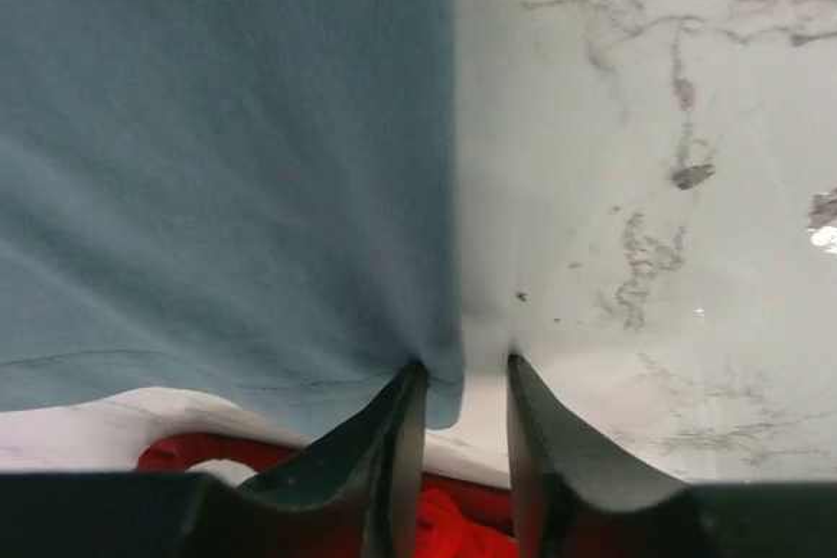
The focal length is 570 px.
> For alignment with the blue cloth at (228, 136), what lateral step should the arm take? Reply in plain English.
3.5 centimeters left, more or less.
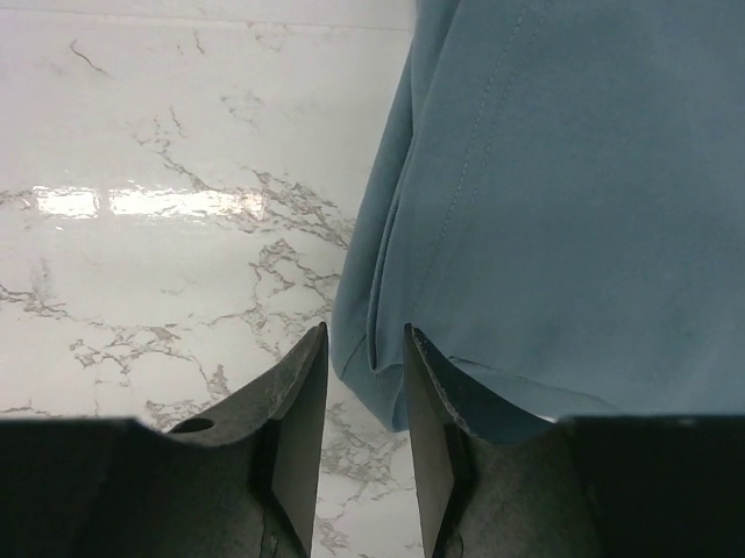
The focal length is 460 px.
> For alignment with the fabric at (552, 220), what lateral step should the arm take? Reply in plain English.
7.3 centimeters right, more or less.
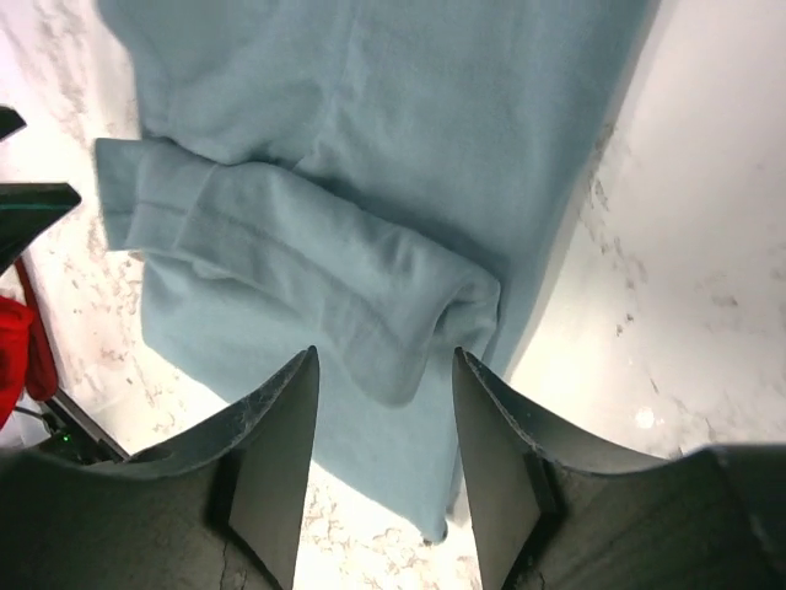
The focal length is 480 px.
> For alignment with the blue-grey cloth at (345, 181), what lateral step should the arm take? Reply in plain English.
1.6 centimeters left, more or less.
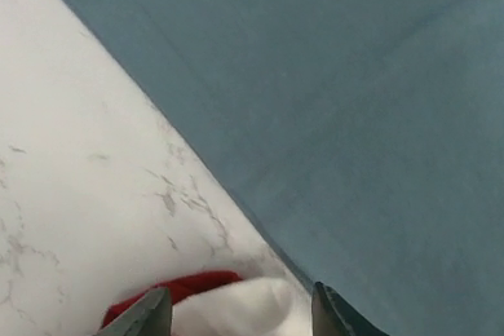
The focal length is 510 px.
> For alignment with the fabric at (414, 96), what lateral step should the arm take? Reply in plain English.
7.2 centimeters right, more or less.
